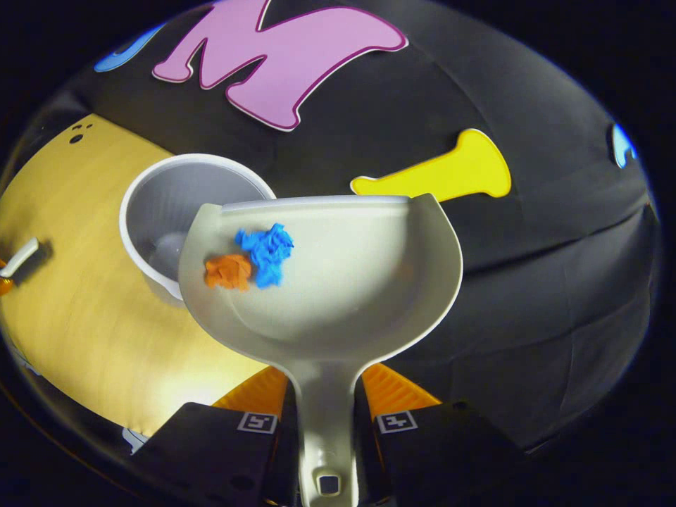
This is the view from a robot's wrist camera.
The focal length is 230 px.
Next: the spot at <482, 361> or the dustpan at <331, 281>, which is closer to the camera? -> the dustpan at <331, 281>
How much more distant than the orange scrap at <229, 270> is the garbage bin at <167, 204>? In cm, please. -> 13.0 cm
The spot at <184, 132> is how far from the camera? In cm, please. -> 34.0 cm
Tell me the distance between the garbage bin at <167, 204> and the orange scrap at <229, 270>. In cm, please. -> 26.2 cm
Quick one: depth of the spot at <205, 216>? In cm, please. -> 17.2 cm
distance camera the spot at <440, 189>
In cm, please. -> 37.1 cm
